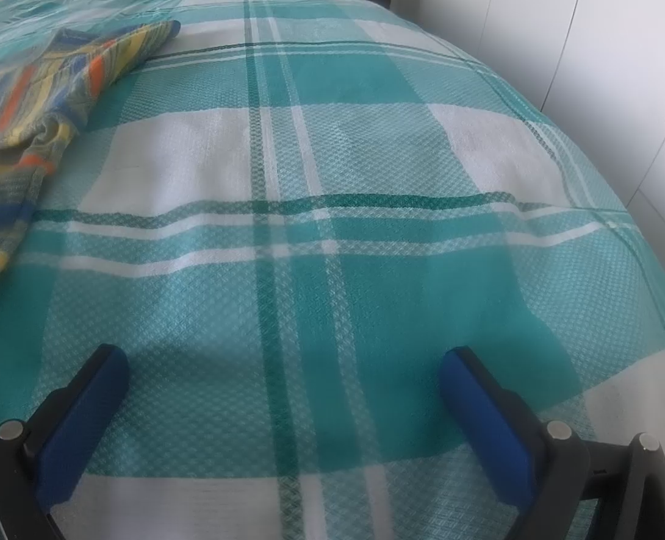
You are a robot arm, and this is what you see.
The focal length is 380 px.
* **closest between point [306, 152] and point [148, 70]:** Point [306, 152]
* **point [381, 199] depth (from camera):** 0.139 meters
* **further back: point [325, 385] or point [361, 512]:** Point [325, 385]
